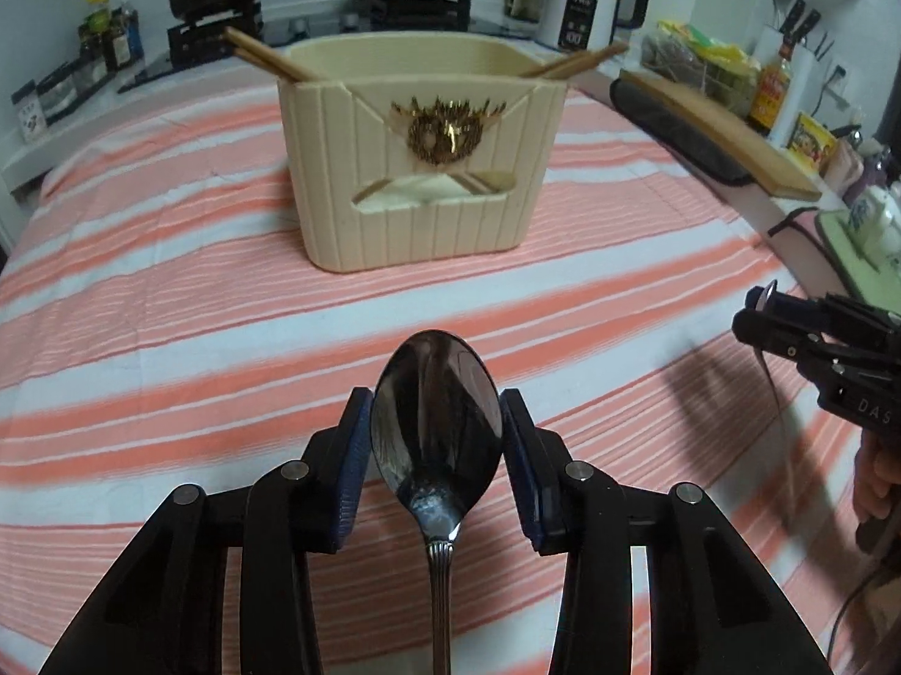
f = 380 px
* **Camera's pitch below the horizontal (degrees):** 56
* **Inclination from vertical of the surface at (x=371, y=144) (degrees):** 0
